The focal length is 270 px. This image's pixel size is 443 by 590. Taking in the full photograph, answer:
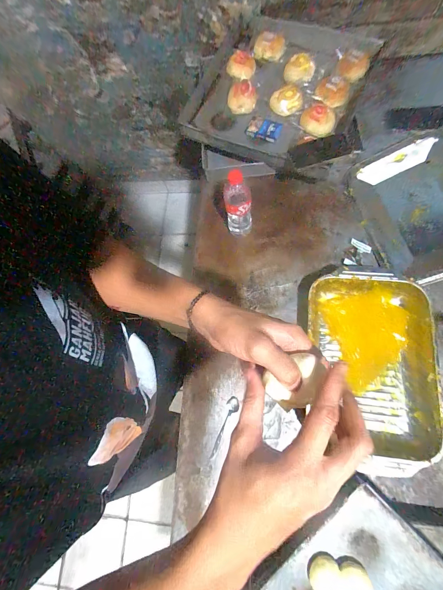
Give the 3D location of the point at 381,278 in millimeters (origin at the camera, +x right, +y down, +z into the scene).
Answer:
(386, -41, 646)

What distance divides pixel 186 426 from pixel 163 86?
125.5 cm

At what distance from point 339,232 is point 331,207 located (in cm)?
8.1

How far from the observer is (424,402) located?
0.60 meters

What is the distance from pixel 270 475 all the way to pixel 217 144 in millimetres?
827

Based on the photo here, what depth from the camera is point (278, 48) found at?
856mm

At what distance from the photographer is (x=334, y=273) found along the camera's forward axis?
26.03 inches

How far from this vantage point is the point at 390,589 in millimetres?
500

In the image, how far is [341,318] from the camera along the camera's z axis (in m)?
0.66

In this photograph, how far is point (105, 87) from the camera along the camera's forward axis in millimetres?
1118

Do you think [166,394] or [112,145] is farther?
[112,145]

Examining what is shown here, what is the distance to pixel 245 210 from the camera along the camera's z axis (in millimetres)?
650

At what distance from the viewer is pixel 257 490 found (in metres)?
0.21

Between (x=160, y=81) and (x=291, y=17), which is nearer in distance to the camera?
(x=291, y=17)

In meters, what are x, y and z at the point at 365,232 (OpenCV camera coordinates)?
(0.398, -0.173, 0.743)

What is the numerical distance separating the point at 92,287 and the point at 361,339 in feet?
1.91

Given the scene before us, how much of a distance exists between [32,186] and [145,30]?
106.8 cm

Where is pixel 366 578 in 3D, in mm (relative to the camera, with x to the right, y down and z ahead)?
(269, 527, 497)

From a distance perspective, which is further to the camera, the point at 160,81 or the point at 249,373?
the point at 160,81

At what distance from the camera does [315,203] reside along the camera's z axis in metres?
0.79

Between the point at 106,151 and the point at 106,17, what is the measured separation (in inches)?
22.66

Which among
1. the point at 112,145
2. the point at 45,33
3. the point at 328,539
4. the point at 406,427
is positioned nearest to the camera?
the point at 328,539

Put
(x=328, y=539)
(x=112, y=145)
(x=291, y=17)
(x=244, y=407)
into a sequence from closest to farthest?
1. (x=244, y=407)
2. (x=328, y=539)
3. (x=291, y=17)
4. (x=112, y=145)
